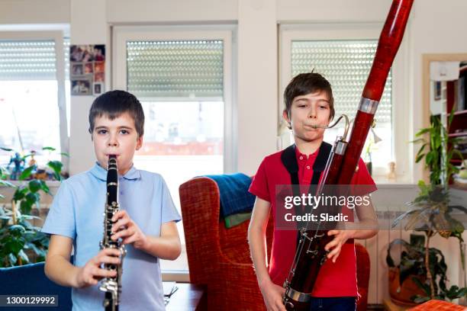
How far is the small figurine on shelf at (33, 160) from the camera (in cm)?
371.1
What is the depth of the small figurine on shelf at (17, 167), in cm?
378.7
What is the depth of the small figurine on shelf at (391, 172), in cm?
353.9
